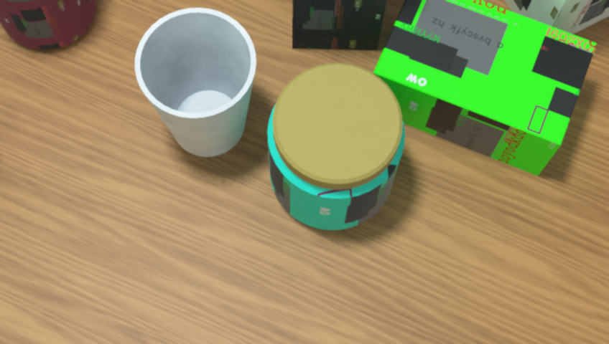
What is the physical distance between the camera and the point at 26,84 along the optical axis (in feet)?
2.287

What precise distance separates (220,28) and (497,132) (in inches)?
7.43

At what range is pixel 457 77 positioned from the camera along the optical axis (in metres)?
0.636

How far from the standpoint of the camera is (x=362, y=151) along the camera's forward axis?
1.910ft

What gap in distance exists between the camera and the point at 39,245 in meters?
0.660

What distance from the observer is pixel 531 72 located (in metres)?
0.638

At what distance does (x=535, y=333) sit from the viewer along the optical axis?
0.646 m

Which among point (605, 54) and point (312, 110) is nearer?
point (312, 110)

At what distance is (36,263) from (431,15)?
0.304m

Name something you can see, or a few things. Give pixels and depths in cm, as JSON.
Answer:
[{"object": "box", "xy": [485, 78], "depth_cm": 63.6}, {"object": "jar", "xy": [335, 145], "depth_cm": 58.3}]

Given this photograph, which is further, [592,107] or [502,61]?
[592,107]

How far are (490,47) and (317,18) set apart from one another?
0.377 ft

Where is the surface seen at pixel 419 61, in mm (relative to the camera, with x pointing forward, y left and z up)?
(639, -73, 71)

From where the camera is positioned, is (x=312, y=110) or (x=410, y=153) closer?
(x=312, y=110)

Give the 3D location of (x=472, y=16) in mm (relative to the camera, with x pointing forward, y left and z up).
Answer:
(650, -109, 101)

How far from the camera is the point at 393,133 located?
0.586 metres

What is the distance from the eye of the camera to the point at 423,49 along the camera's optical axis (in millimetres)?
642

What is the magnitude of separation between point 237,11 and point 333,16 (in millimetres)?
89
